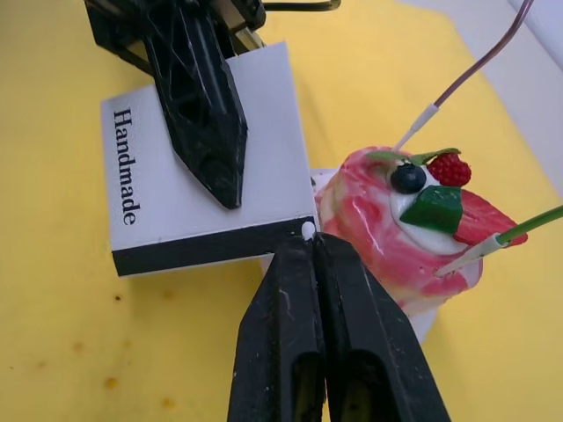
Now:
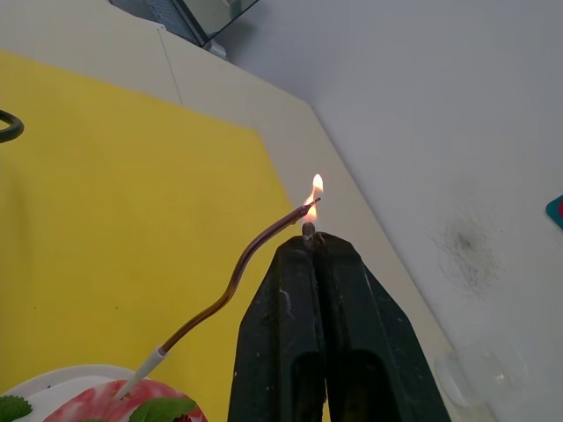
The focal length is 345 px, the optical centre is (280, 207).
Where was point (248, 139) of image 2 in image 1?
[439, 24]
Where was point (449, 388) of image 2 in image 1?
out of view
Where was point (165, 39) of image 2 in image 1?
out of view
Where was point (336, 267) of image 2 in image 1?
on the gripper
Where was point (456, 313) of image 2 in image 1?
out of view
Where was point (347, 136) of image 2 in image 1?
[549, 12]
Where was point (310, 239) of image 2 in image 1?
on the gripper
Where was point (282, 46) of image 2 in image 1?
out of view
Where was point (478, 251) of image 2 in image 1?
out of view
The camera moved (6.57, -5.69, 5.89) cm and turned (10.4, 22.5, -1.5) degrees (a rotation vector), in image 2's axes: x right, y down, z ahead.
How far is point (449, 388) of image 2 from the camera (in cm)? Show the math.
Match in image 1: out of view, so can't triangulate
Depth by eye ≈ 44.6 cm
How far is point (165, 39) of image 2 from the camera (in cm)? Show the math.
Match in image 1: out of view, so can't triangulate
Depth by eye ≈ 52.1 cm
